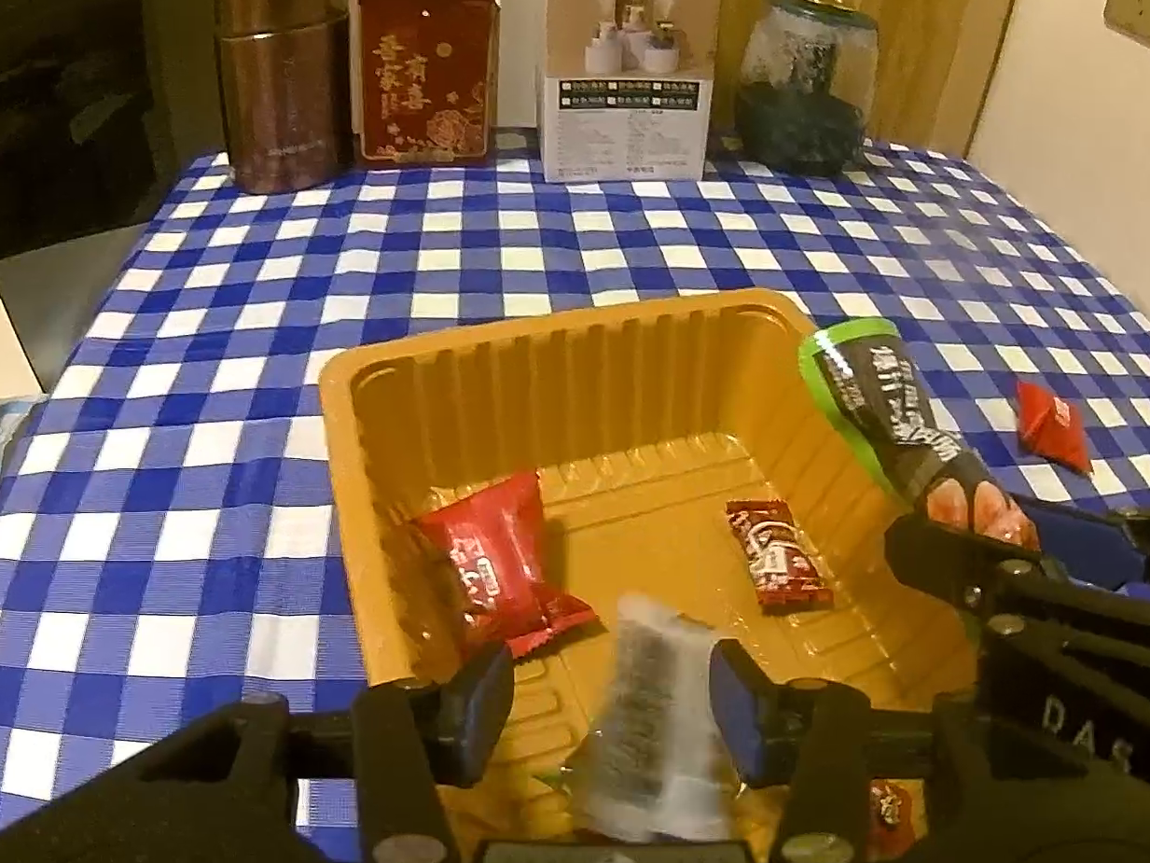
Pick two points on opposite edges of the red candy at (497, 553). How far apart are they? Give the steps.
Actual span ~ 6.1 cm
Endpoints: (473, 494), (537, 647)
Span in the image = sqrt((537 - 473)**2 + (647 - 494)**2) = 166 px
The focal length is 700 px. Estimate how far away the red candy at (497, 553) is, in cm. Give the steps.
Distance from the camera = focal length * actual span / span in the image = 700 * 6.1 / 166 = 25.7 cm
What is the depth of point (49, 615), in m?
0.225
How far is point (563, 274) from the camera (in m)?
0.433
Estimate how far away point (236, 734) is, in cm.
8.0
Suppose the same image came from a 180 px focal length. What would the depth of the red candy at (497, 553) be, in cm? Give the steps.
Distance from the camera = focal length * actual span / span in the image = 180 * 6.1 / 166 = 6.6 cm
